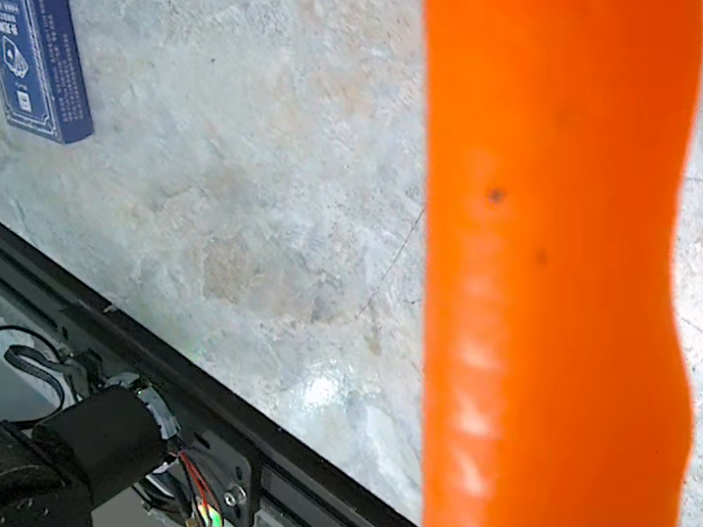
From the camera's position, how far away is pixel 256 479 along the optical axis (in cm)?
48.4

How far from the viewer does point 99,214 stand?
1.678 ft

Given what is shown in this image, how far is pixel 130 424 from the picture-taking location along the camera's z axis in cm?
50.9

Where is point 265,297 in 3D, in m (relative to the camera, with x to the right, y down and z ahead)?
(-0.043, 0.018, 0.420)

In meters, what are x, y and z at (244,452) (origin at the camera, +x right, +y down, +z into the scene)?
(-0.061, 0.114, 0.477)

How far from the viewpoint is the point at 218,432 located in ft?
1.600

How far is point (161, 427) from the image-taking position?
0.513 meters

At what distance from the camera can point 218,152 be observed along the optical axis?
404 mm

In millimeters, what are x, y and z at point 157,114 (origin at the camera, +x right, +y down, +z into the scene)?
(-101, -78, 429)

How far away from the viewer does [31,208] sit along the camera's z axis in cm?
57.1

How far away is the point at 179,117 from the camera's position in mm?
416

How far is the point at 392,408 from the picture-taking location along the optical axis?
37.6 centimetres

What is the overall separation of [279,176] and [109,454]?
227 mm

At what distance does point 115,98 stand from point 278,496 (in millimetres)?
250
